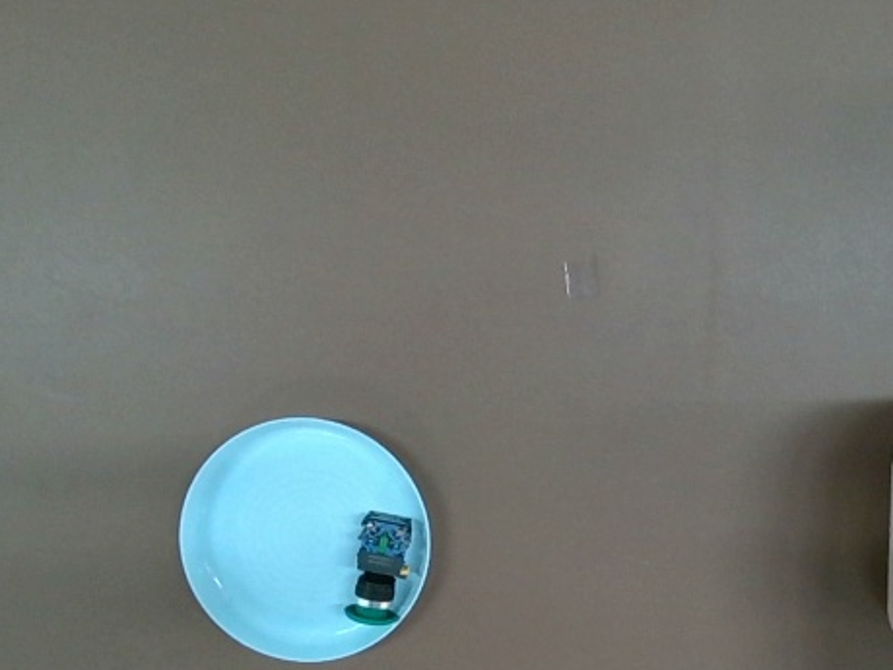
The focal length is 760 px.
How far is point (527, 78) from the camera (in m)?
0.53
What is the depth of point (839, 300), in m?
0.55
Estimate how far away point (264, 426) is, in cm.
53.9
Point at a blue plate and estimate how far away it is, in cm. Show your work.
Position in the image: (276, 505)
Edges: (219, 625), (390, 455)
Span in the image = sqrt((390 - 219)^2 + (625 - 455)^2) = 241 px
Real span: about 18.1 cm
Depth = focal length * real span / span in the image = 760 * 18.1 / 241 = 57.1 cm
